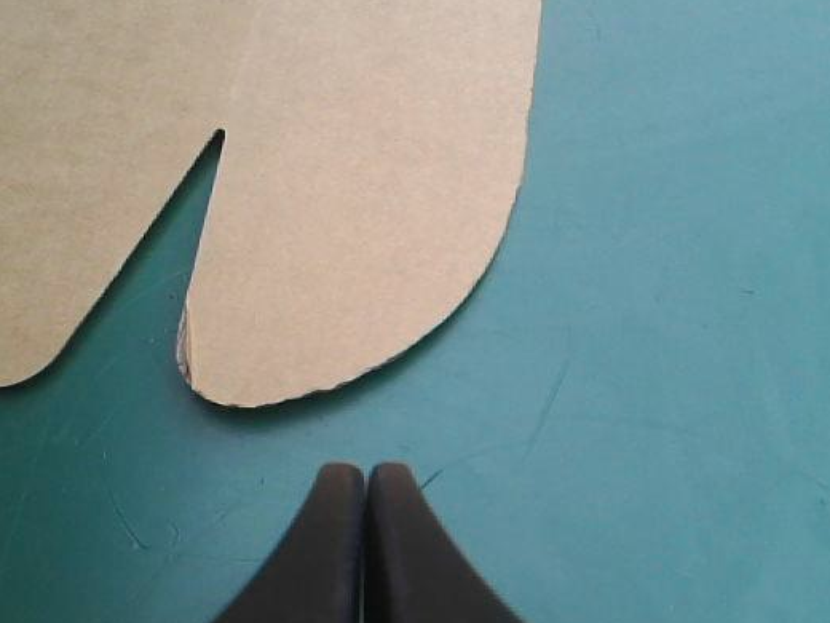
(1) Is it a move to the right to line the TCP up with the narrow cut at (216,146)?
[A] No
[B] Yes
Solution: A
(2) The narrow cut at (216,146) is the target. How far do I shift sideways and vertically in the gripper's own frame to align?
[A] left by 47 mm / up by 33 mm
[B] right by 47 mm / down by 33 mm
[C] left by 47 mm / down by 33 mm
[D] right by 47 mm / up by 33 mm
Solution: A
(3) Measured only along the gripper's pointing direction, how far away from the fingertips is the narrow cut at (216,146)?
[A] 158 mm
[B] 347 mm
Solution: A
